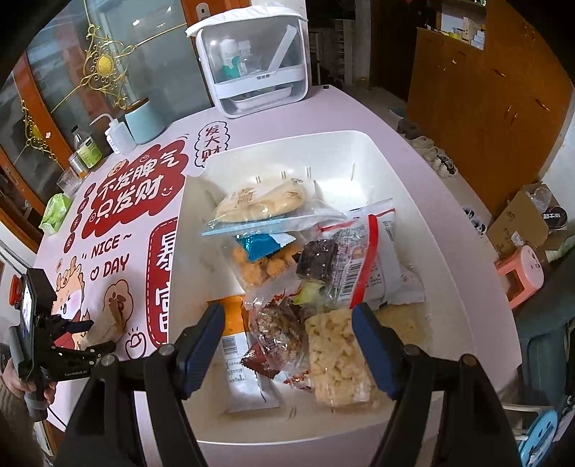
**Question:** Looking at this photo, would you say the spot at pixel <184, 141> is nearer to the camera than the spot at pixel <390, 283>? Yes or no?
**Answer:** no

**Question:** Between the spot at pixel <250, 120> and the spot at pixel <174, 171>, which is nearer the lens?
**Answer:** the spot at pixel <174, 171>

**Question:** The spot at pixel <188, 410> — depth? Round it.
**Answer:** ~5 in

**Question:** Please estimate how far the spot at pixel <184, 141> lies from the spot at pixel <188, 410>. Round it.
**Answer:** ~22 in

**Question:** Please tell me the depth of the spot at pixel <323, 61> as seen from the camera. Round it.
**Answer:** ~82 in

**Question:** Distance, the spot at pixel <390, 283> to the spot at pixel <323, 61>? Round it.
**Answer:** ~123 in

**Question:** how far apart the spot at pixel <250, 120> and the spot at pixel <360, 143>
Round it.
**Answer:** ~13 in

